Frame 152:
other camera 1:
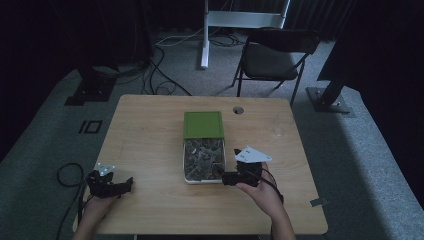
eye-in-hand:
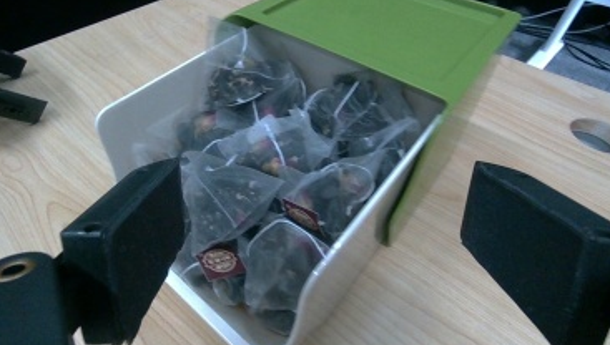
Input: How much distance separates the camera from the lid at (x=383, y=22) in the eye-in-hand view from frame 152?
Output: 223 mm.
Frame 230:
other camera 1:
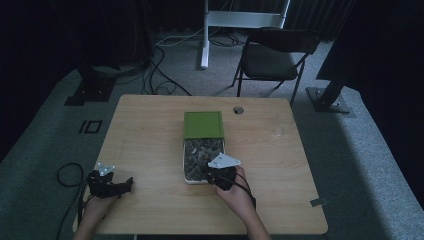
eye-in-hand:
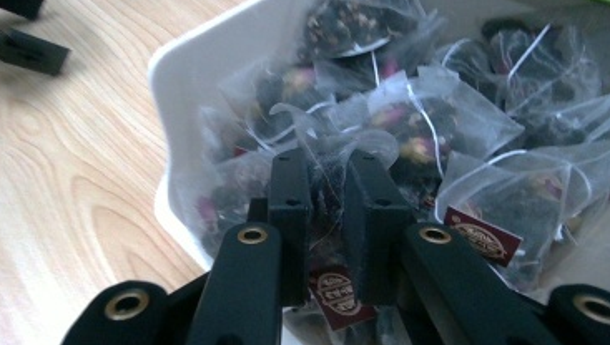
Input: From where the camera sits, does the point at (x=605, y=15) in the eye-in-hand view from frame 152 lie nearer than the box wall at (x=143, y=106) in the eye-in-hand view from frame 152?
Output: No.
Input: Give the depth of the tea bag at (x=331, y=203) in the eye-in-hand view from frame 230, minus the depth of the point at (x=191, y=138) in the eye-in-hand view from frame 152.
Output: -115 mm.
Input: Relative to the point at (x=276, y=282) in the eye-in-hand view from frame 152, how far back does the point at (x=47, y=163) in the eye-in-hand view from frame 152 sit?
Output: 129 mm.
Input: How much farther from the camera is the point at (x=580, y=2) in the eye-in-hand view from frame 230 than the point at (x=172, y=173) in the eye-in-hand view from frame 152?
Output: 43 mm.
